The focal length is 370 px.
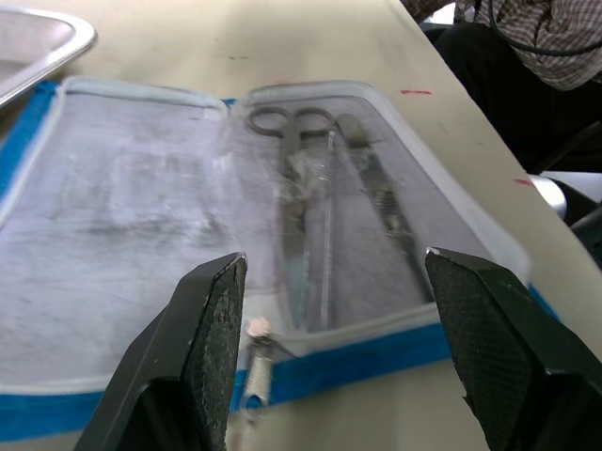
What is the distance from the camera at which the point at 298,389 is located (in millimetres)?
96

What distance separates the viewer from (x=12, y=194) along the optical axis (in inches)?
5.49

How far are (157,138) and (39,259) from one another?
0.075 meters

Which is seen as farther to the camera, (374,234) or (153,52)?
(153,52)

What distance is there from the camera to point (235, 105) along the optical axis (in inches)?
7.88

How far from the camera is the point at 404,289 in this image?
11.7 centimetres

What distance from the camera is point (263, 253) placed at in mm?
125

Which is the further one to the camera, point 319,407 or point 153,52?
point 153,52

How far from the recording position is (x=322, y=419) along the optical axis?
9.1 cm

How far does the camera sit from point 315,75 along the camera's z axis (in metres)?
0.248

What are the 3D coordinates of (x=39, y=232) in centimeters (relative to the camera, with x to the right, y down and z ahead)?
(-9.0, 0.2, 12.5)

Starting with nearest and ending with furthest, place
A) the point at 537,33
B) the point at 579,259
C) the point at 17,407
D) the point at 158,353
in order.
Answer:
the point at 158,353, the point at 17,407, the point at 579,259, the point at 537,33

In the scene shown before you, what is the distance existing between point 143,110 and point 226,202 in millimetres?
84

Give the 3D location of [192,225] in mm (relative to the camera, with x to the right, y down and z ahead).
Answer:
(-39, 0, 132)

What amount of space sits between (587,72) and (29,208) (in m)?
0.692

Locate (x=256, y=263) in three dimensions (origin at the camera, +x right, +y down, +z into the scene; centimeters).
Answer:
(-1.5, 1.3, 12.2)

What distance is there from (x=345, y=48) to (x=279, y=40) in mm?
54

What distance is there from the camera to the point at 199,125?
18.1cm

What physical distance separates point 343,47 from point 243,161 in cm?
18.3

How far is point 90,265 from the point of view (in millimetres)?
117

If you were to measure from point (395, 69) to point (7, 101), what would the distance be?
0.238 metres

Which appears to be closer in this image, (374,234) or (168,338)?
(168,338)

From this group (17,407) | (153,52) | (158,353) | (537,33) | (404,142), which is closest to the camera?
(158,353)
